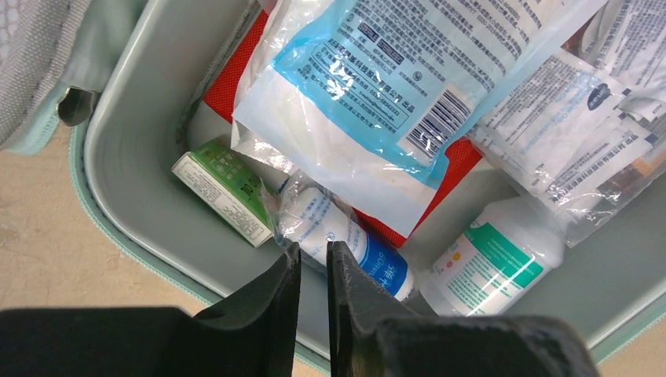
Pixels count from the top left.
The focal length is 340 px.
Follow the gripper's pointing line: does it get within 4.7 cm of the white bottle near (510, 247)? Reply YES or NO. NO
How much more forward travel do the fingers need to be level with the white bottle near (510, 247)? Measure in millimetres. The white bottle near (510, 247): 10 mm.
